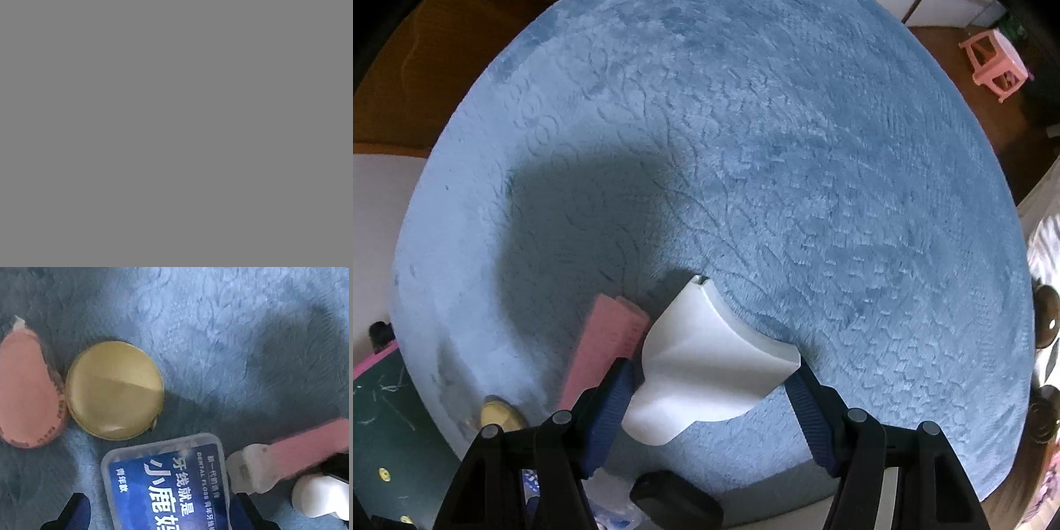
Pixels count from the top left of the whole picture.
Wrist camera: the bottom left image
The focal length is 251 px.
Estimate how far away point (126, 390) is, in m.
0.122
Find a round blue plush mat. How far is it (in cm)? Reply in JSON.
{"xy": [198, 282], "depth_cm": 14.2}
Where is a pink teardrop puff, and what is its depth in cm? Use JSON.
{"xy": [27, 392], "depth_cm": 11.8}
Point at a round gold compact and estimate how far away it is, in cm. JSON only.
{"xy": [115, 390], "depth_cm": 12.1}
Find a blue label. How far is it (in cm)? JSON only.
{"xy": [173, 523], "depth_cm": 10.9}
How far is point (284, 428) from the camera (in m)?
0.149
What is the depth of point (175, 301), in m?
0.141
